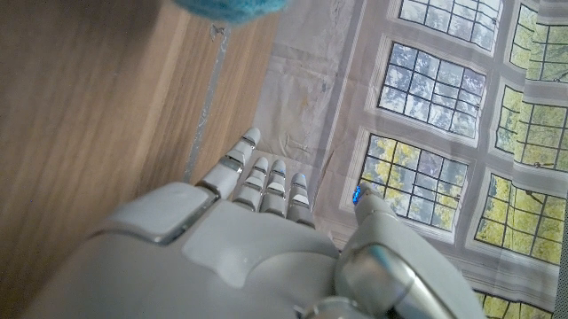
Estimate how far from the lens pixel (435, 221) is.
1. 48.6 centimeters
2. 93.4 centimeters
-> 1
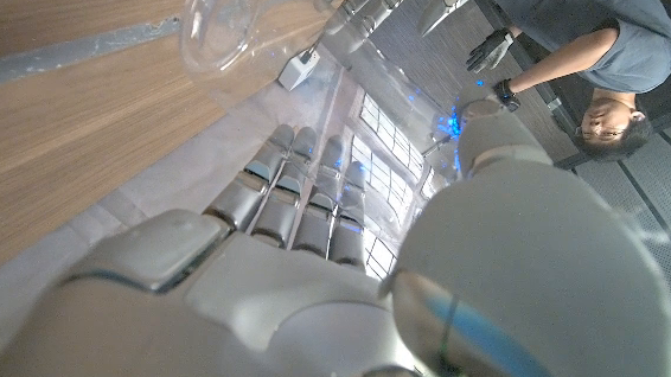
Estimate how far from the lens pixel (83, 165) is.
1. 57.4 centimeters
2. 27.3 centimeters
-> 2
